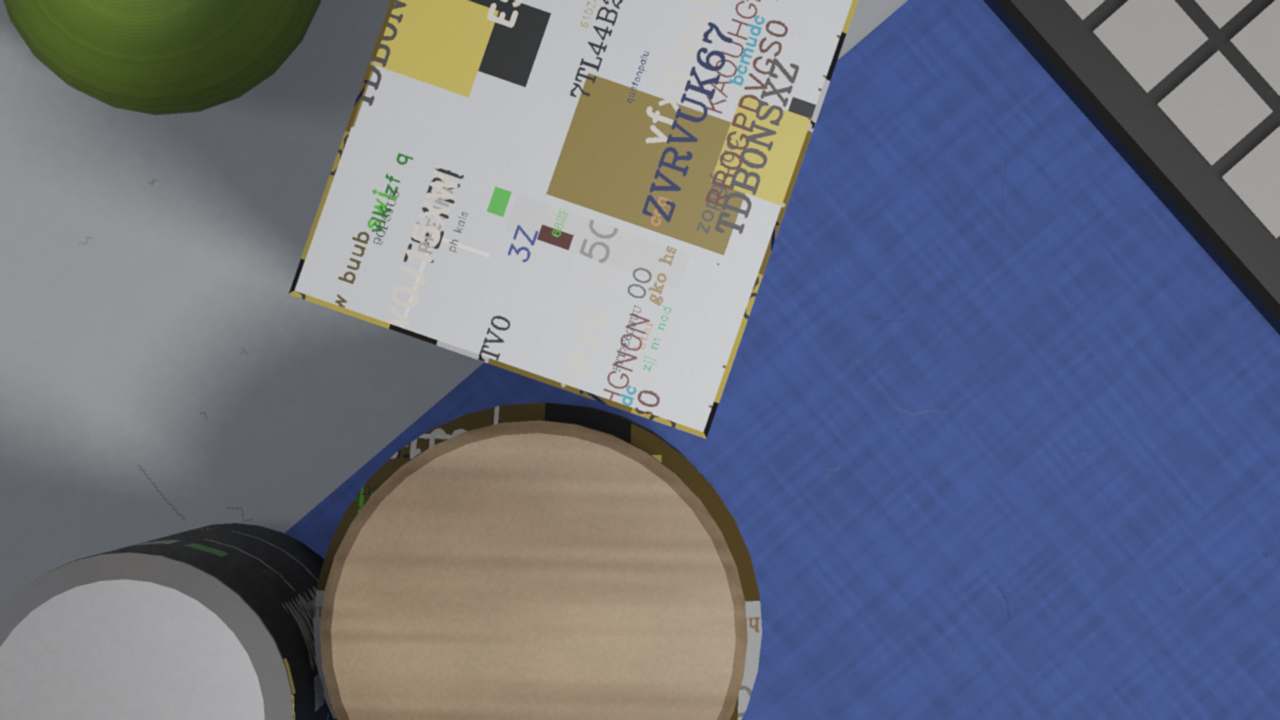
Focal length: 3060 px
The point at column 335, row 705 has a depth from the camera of 49 cm.
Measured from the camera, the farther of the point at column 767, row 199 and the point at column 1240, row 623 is the point at column 1240, row 623.
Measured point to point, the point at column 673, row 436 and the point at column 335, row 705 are 14 cm apart.
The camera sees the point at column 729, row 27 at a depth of 45 cm.
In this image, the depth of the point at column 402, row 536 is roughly 49 cm.
